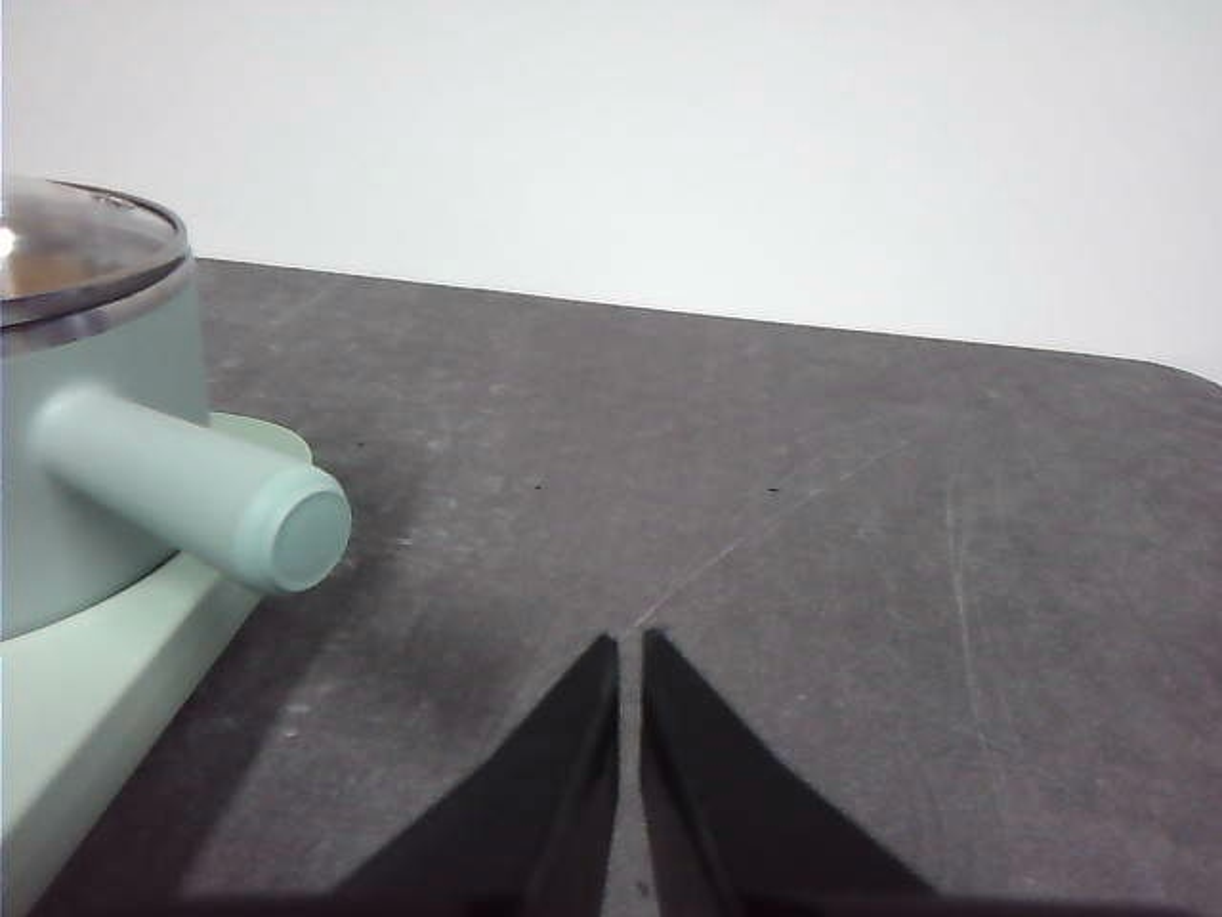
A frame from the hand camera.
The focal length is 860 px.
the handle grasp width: 3.0 centimetres
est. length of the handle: 8.7 centimetres
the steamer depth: 22.2 centimetres
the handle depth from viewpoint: 19.9 centimetres
